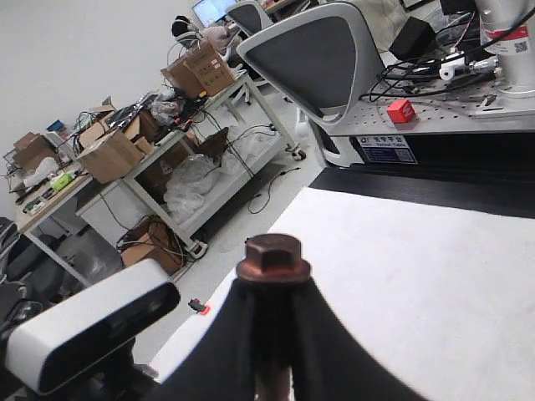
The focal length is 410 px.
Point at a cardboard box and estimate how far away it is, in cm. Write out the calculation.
Pixel: (112, 156)
Edges: (92, 175), (128, 140)
Size in the image = √((128 − 92)² + (175 − 140)²) = 50 px
Actual size ≈ 25.4 cm
Depth = focal length × actual size ÷ size in the image = 410 × 25.4 ÷ 50 = 208.3 cm
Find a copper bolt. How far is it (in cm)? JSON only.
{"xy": [272, 261], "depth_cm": 9.8}
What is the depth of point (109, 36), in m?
3.307
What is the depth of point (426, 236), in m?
0.568
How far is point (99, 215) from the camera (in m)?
2.262
